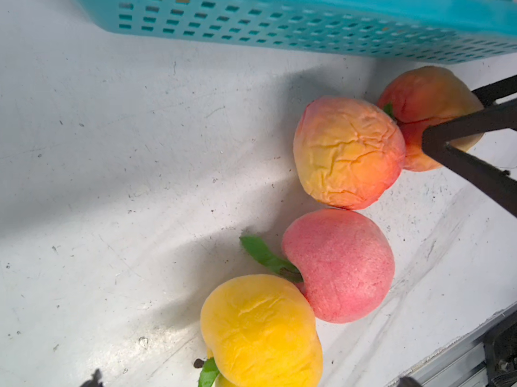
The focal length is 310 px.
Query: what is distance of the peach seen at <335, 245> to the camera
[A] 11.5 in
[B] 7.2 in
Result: [B] 7.2 in
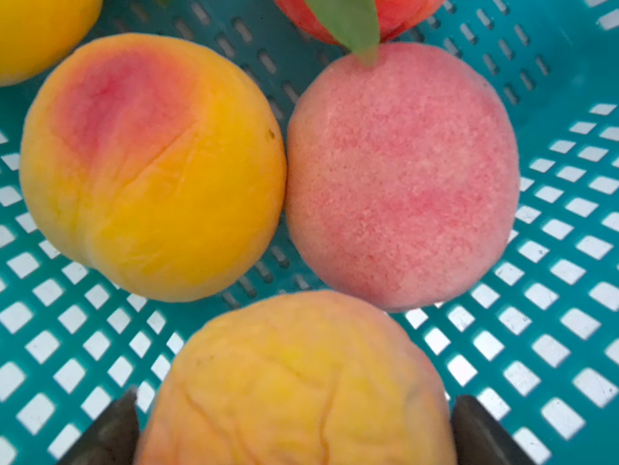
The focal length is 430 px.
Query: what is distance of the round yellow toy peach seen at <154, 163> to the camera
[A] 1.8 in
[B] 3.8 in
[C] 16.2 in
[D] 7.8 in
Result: [B] 3.8 in
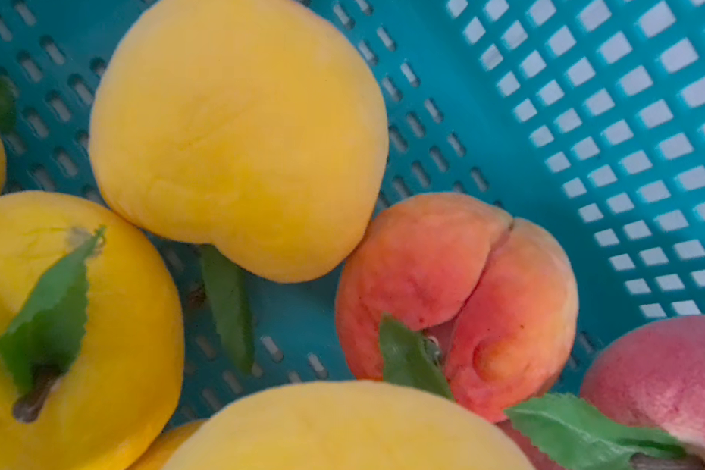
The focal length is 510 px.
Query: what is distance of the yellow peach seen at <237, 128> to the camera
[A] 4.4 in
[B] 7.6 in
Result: [A] 4.4 in
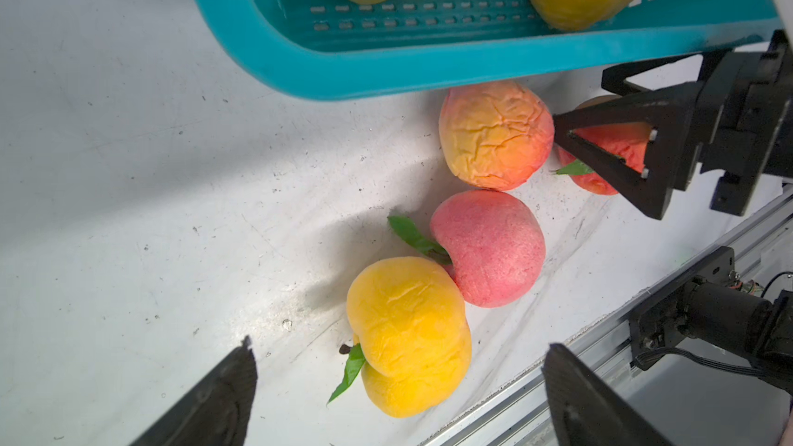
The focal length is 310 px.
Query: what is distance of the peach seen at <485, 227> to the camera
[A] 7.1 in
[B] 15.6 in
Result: [A] 7.1 in
